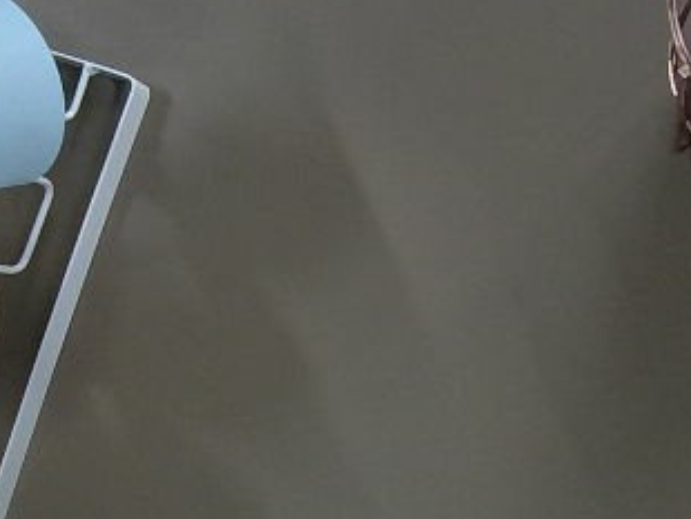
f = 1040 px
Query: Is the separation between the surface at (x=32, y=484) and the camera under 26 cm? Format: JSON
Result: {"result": false}
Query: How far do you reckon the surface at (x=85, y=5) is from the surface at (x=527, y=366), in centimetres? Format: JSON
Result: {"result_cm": 26.9}
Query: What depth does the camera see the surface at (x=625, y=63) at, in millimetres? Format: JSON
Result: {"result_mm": 424}
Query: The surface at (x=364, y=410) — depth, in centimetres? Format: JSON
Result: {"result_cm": 43.7}
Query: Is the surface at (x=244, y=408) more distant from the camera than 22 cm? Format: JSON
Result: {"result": true}
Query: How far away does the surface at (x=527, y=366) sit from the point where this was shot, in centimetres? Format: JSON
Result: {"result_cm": 41.9}
